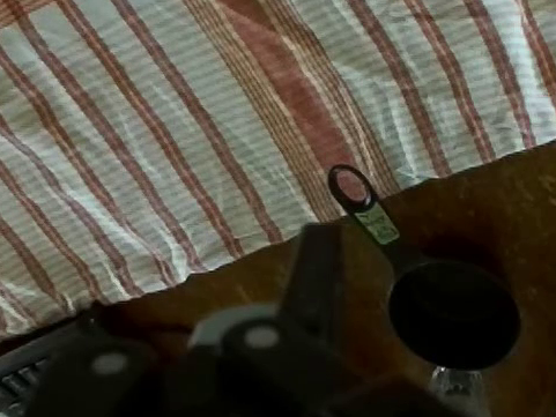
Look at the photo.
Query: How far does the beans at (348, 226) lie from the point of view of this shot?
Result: not in frame
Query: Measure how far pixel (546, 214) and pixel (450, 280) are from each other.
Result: 72 mm
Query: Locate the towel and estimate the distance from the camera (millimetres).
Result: (354, 0), 460 mm
